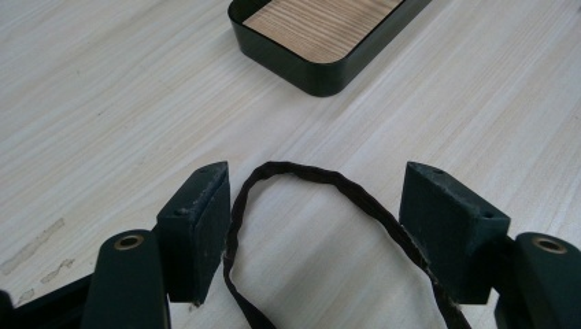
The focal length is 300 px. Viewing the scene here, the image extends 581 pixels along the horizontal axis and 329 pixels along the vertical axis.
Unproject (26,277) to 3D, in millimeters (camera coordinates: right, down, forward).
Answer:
(-144, 62, 161)

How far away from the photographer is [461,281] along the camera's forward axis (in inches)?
2.89

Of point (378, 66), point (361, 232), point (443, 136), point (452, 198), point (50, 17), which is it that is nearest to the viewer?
point (452, 198)

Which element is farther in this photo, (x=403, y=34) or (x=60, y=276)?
(x=403, y=34)

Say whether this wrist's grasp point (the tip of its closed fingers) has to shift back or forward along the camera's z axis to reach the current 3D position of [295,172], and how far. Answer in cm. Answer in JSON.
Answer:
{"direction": "forward", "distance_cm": 6.3}

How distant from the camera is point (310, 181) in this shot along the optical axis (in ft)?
0.574

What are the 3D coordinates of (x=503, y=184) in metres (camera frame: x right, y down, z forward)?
(0.121, 0.012, 0.166)

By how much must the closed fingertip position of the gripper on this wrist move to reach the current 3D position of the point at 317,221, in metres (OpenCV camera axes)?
(0.005, 0.025, 0.052)

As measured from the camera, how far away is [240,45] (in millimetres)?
223

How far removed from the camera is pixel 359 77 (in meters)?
0.209

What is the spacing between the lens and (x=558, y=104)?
187mm

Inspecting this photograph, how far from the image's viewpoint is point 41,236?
172 mm

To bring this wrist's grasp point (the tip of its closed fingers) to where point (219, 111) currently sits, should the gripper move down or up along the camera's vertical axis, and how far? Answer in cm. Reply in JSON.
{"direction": "up", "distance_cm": 4.3}

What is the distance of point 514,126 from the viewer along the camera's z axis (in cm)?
18.2

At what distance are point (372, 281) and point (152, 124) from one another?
170 millimetres

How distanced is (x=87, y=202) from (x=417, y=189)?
0.611 feet

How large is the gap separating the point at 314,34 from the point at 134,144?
0.150 meters

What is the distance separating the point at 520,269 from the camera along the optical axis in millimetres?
62

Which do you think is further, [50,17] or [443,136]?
[50,17]

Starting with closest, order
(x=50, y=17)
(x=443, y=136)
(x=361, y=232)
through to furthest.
(x=361, y=232) → (x=443, y=136) → (x=50, y=17)

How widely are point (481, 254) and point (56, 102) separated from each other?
0.901ft

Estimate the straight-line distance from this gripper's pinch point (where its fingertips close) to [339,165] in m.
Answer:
0.070

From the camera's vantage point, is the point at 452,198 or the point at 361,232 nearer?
the point at 452,198

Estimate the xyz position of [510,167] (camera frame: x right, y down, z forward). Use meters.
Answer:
(0.128, 0.002, 0.170)

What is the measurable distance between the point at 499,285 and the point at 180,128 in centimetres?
18.8

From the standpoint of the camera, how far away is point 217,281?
153mm

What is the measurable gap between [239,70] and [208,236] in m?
0.169
